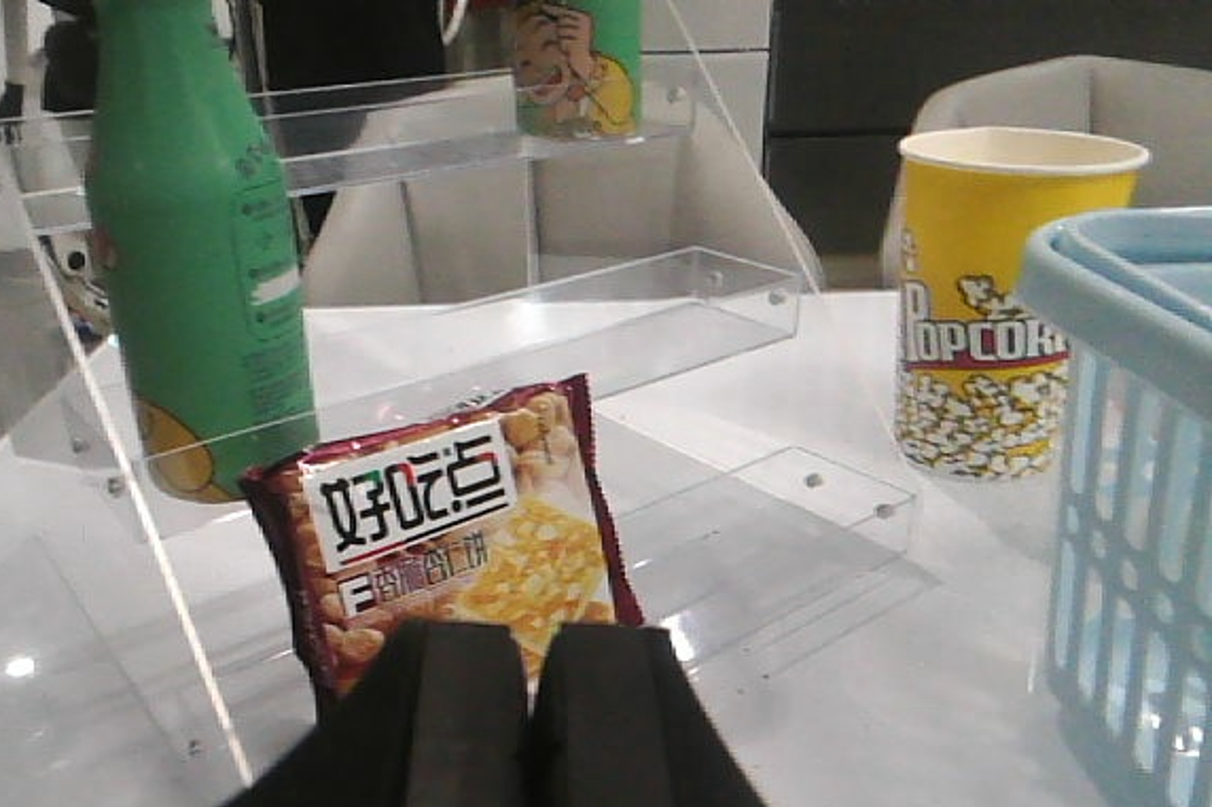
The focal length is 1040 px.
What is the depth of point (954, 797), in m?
0.38
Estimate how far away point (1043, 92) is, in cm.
110.4
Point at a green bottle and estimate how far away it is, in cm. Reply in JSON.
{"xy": [191, 221], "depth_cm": 33.7}
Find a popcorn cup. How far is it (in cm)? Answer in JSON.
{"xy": [979, 365], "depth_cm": 56.5}
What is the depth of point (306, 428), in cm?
37.9
